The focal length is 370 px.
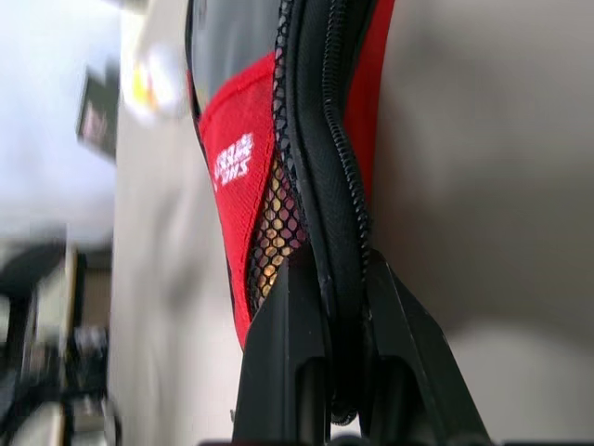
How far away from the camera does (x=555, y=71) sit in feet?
0.305

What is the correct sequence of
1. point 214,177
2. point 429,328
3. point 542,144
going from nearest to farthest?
1. point 429,328
2. point 542,144
3. point 214,177

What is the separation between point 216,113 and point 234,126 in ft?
0.050

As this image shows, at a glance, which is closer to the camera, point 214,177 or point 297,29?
point 297,29

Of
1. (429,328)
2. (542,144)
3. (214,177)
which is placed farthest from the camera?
(214,177)

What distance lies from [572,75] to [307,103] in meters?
0.069

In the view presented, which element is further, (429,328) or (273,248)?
(273,248)

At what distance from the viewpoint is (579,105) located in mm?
89

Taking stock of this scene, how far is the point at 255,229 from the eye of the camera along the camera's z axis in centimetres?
10.7

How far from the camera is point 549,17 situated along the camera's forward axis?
0.094 m

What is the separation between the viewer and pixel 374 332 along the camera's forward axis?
0.204ft

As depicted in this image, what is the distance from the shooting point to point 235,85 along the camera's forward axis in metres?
0.129

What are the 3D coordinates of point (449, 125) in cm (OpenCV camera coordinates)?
(4.9, -3.0, 11.3)

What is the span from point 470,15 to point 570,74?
3.5 cm

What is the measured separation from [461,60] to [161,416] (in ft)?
1.198

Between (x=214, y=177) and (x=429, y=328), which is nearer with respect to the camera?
(x=429, y=328)

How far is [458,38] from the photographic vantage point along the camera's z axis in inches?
4.41

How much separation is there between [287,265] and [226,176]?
5.8 cm

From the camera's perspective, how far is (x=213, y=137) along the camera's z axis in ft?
0.445

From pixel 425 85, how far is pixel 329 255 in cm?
8.1

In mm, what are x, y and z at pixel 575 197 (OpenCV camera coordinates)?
(70, -6, 90)

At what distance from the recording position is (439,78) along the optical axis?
116 mm

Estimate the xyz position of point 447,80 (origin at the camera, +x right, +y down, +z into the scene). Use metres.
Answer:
(0.049, -0.045, 0.114)
